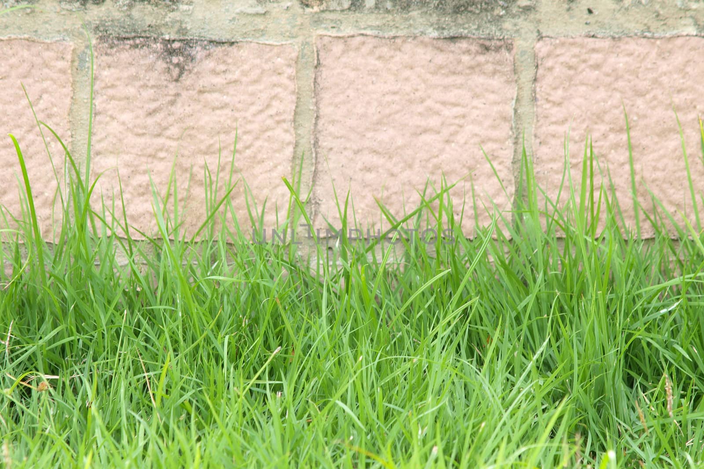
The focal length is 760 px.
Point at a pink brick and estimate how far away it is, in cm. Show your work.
Position in the image: (194, 121)
Opposite edges: (96, 116), (293, 127)
Span in the image = sqrt((293 - 96)^2 + (127 - 116)^2) = 197 px
True span ≈ 15.0 cm
Depth = focal length * true span / span in the image = 760 * 15.0 / 197 = 57.9 cm
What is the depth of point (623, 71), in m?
0.569
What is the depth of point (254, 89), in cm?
57.4
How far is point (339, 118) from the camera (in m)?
0.579
